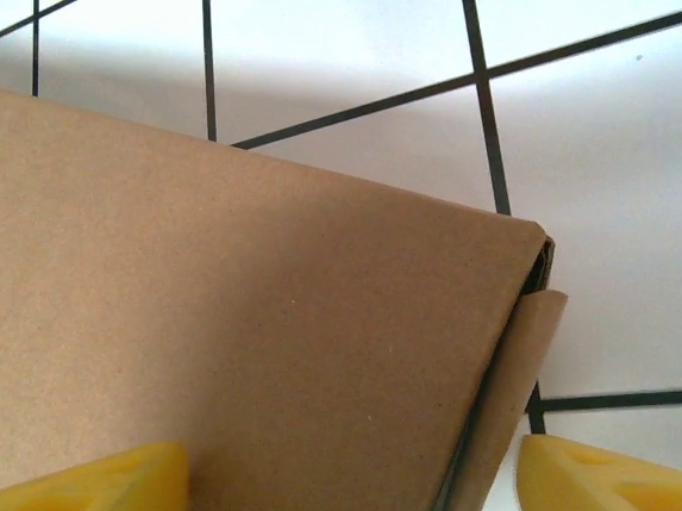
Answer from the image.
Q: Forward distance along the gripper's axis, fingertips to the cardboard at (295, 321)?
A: about 0.020 m
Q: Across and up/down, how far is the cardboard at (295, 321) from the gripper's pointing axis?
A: left by 0.012 m, up by 0.021 m
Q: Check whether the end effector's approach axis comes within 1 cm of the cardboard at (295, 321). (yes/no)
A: no
